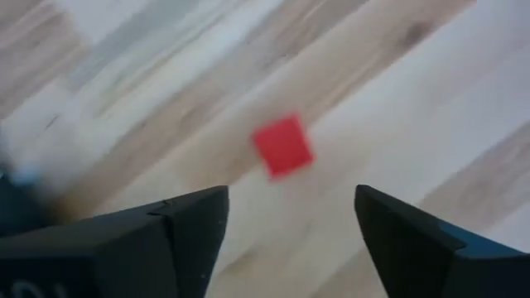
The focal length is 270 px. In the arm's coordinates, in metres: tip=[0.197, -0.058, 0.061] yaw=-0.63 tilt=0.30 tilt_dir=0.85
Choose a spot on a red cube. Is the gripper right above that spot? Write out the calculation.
Red cube: at (282, 145)
Where the gripper would land: (283, 180)
Offset right in the picture ≈ 0.000 m
Offset up in the picture ≈ 0.021 m
Picture right, in the arm's axes = (cos(yaw), sin(yaw)) = (cos(-0.63), sin(-0.63)) = (0.808, -0.589)
Picture up, in the arm's axes = (-sin(yaw), cos(yaw)) = (0.589, 0.808)
Move = offset right × picture right + offset up × picture up = 0.000 × (0.808, -0.589) + 0.021 × (0.589, 0.808) = (0.012, 0.017) m
Goal = tip + move = (0.197, -0.058) + (0.012, 0.017) = (0.209, -0.041) m
Length of the move = √(0.012² + 0.017²) = 0.021 m
Lined up (within 0.02 m)? 0.021 ≥ 0.02, so no
